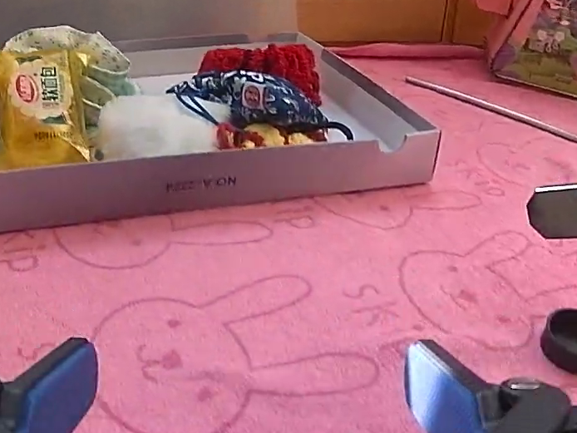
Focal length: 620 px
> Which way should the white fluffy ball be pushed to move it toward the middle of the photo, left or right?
Right
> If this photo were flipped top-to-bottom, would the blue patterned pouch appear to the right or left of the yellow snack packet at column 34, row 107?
Right
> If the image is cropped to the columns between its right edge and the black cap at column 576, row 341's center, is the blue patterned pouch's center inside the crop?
No
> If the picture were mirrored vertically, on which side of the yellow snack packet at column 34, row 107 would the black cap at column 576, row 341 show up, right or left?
Right
